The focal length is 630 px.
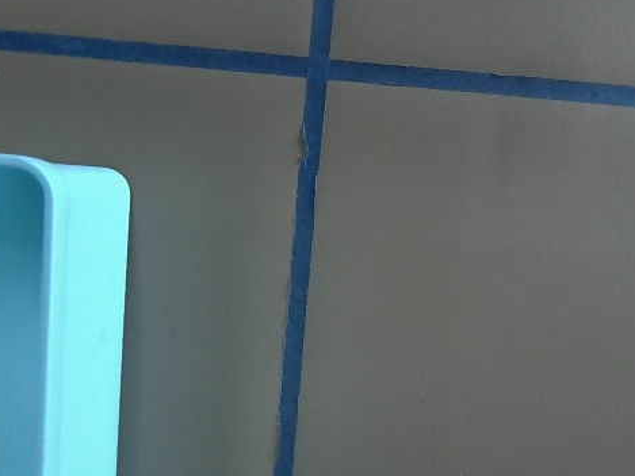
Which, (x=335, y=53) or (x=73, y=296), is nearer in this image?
(x=73, y=296)

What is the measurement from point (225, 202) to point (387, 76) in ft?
0.339

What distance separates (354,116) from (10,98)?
0.171 meters

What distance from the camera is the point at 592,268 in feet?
1.037

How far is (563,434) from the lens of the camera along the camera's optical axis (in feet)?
1.079

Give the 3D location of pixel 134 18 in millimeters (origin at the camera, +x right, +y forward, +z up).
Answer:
(-90, 309, 108)

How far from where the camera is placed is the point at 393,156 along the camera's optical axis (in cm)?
31.2

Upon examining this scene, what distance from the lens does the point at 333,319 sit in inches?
12.82

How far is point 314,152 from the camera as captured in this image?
31.4 cm

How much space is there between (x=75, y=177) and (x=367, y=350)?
16.7 centimetres

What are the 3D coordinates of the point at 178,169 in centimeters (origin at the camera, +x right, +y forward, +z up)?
(-7.0, 31.8, 3.5)

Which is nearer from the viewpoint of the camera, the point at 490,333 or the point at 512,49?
the point at 512,49

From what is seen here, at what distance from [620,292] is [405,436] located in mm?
135

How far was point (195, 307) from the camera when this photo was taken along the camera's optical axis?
0.328m

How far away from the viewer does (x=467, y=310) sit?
1.056 ft

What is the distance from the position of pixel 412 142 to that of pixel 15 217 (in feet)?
0.661

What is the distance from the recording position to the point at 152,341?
33.1cm

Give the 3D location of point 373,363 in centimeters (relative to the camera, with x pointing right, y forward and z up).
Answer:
(2.9, 32.8, -6.5)

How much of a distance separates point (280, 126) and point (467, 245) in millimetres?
113

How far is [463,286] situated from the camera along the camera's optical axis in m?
0.320
